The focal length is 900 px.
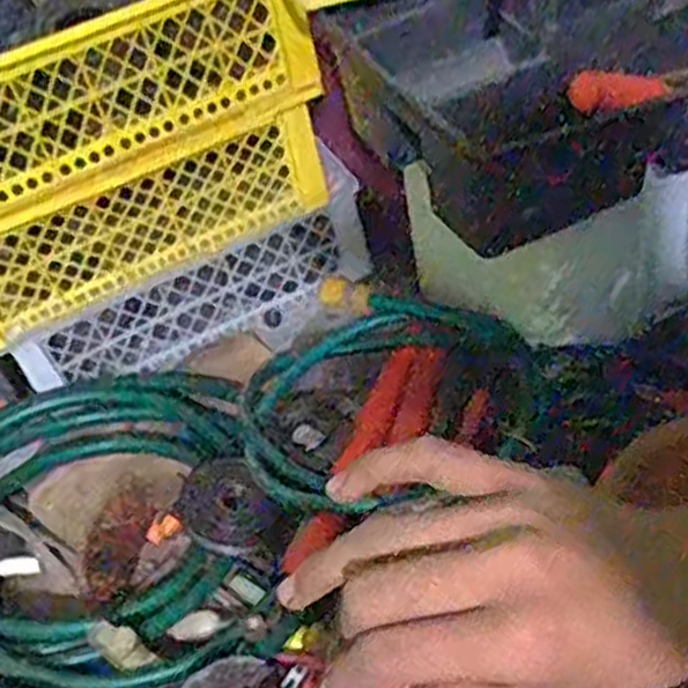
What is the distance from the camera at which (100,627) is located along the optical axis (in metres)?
0.765

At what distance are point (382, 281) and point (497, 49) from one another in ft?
1.267

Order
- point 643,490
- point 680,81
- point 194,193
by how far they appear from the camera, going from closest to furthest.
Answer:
point 643,490
point 680,81
point 194,193

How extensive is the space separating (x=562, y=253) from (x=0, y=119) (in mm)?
502

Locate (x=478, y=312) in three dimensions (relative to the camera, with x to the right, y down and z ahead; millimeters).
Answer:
(145, -30, 963)

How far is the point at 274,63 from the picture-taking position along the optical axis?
3.051ft

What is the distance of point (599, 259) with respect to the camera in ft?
2.814

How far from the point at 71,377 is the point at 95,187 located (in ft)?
0.754

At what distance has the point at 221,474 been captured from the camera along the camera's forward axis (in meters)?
0.881

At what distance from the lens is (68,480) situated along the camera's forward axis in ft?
3.201

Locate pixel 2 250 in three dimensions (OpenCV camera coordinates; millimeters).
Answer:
(-315, -80, 925)

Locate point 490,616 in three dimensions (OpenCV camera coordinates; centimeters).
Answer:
(4.5, 8.3, 26.2)

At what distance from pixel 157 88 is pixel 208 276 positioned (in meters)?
0.221

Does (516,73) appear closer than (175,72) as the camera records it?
Yes

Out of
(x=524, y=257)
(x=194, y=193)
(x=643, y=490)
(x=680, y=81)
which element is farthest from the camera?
(x=194, y=193)

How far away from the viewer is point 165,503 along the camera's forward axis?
3.096ft

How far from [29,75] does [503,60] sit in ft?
1.309

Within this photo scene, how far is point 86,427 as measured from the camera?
3.333ft

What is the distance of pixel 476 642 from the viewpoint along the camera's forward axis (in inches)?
10.27

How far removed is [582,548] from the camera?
27.9 cm

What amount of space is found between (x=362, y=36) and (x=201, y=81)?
0.600 feet

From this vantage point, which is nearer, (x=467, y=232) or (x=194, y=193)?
(x=467, y=232)
